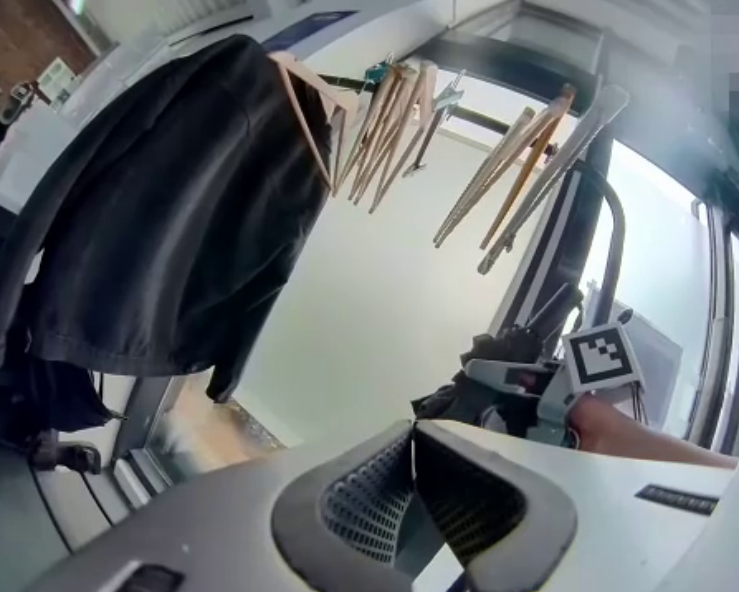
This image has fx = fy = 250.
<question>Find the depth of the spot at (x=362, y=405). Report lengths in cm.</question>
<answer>Maybe 62.1 cm.</answer>
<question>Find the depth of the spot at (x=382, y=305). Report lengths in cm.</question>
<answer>Maybe 68.2 cm.</answer>
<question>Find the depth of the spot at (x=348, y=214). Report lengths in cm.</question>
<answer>Maybe 78.9 cm.</answer>
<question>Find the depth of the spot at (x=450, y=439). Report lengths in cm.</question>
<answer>Maybe 8.1 cm.</answer>
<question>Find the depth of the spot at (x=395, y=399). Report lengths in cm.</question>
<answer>Maybe 60.7 cm.</answer>
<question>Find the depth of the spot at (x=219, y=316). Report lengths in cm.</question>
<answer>Maybe 55.6 cm.</answer>
